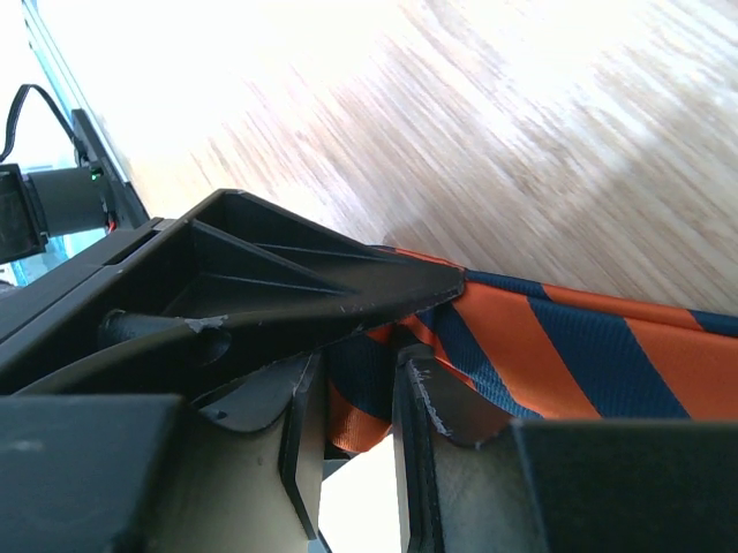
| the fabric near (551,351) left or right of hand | right |
